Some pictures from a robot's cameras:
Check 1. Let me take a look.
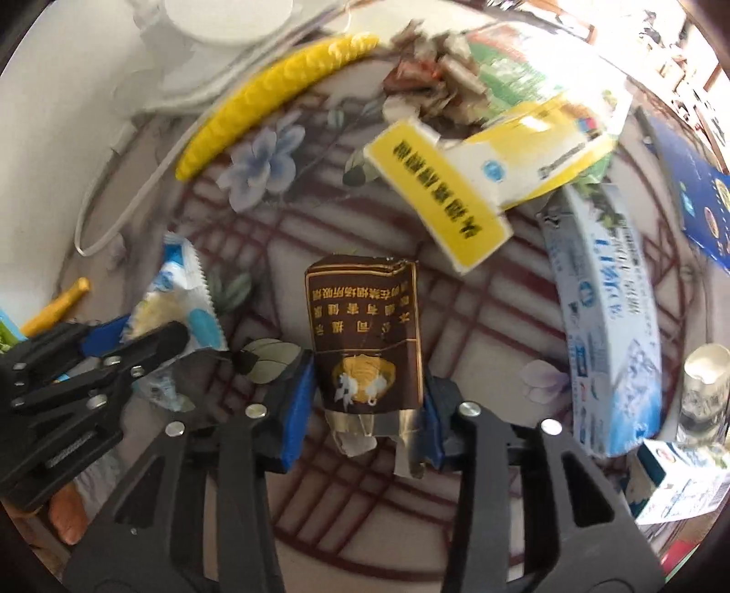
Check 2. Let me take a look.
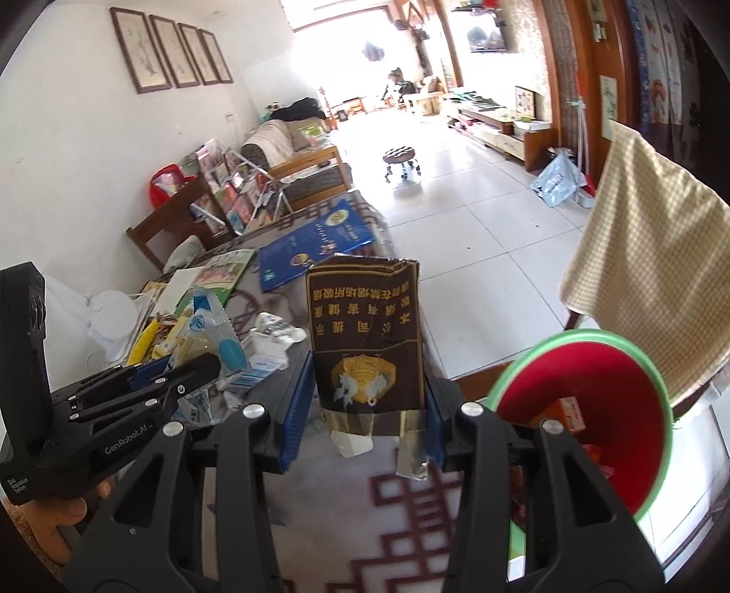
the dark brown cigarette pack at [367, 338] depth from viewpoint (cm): 10.4
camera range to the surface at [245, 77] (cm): 257.8
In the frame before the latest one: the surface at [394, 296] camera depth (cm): 10.8
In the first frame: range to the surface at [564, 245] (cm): 12.2
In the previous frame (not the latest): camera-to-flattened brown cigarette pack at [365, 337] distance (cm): 10.4
